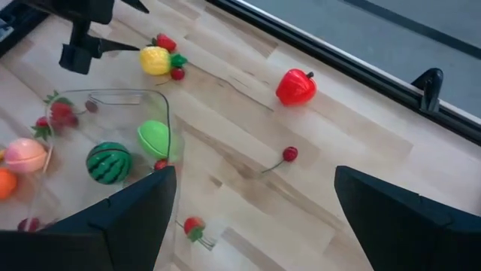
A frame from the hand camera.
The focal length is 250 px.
> If the small red cherry seen at (177, 74) were nudged slightly rightward in the image, would it get farther sideways from the red pepper-like fruit seen at (296, 90)?
no
> If the arm must approach the red pepper-like fruit seen at (296, 90) from the side without crossing over the strawberry seen at (194, 224) in the image, should it come from the right or left?
right
> If the strawberry seen at (194, 224) is the target, is a rightward correction in the camera view the wrong move?
yes
> With a gradient filter shading the upper part of the frame, which of the small red cherry seen at (177, 74) or the strawberry seen at (194, 224) receives heavier shading?
the small red cherry
